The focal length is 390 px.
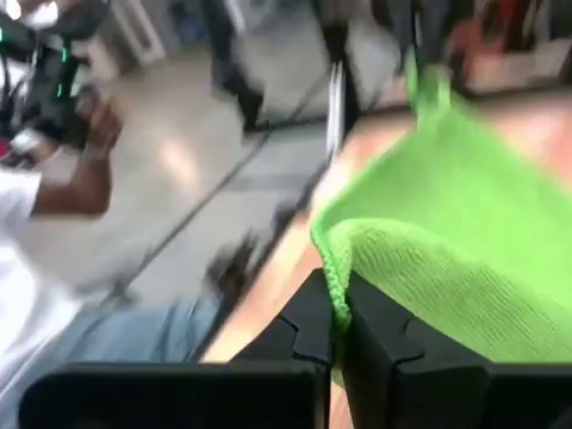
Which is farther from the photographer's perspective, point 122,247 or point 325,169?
point 122,247

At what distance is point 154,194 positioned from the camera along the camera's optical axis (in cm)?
275.8

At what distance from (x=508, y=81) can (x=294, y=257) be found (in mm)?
432

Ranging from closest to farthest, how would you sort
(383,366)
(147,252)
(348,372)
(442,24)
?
1. (383,366)
2. (348,372)
3. (442,24)
4. (147,252)

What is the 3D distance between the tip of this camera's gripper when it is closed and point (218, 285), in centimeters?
35.0

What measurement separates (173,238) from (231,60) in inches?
61.36

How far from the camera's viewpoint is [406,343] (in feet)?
0.209

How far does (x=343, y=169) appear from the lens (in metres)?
0.611

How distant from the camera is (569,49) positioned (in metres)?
0.534

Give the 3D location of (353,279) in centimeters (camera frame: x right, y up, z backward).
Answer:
(1.7, -1.6, -9.6)

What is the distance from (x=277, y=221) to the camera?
0.566m

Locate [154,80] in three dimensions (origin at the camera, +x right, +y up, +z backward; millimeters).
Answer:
(-1592, 1622, -4705)

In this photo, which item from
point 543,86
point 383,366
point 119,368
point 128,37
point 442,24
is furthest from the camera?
point 128,37

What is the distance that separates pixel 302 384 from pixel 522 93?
680mm

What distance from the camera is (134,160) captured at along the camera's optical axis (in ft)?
11.681

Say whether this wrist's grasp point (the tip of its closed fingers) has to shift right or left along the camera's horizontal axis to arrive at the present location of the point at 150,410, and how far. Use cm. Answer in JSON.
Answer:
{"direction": "left", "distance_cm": 2.5}

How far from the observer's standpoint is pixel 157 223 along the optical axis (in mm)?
2380

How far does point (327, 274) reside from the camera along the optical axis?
97 mm

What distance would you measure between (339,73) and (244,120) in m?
0.270

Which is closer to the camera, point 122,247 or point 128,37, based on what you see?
point 122,247

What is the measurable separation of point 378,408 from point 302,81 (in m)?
3.681

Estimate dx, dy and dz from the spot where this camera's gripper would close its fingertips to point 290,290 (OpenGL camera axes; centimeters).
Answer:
(-0.7, -6.7, -33.2)

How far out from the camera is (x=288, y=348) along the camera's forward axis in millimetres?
62

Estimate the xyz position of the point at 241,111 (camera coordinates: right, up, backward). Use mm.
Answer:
(-98, 226, -852)

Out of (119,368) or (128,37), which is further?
(128,37)

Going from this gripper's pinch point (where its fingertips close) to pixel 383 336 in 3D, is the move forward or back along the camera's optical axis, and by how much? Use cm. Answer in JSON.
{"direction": "back", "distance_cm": 4.2}

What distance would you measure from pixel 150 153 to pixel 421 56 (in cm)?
355.9
